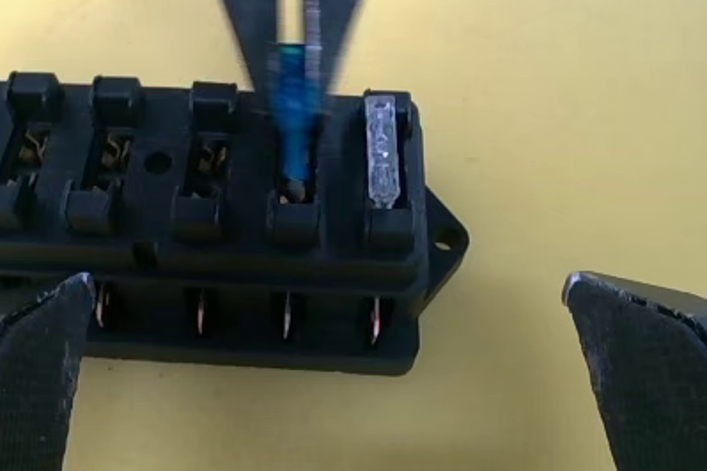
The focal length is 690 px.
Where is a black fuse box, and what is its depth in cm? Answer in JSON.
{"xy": [34, 179], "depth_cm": 11.4}
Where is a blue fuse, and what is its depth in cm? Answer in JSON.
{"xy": [296, 96], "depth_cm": 10.4}
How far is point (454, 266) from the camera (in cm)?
12.1
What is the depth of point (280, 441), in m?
0.115
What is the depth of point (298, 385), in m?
0.120
